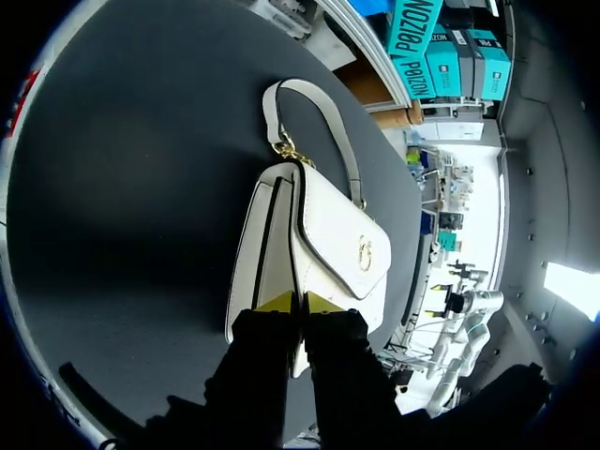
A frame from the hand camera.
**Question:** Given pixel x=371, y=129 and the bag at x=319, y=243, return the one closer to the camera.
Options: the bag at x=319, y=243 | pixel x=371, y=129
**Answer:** the bag at x=319, y=243

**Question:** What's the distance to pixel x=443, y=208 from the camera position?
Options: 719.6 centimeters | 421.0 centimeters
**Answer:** 421.0 centimeters

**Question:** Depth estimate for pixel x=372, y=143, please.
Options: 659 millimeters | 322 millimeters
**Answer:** 322 millimeters

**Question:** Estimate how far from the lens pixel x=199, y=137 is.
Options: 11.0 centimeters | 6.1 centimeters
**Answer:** 11.0 centimeters

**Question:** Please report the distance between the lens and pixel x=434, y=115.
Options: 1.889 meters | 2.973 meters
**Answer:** 2.973 meters

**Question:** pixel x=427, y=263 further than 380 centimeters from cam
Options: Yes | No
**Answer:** No

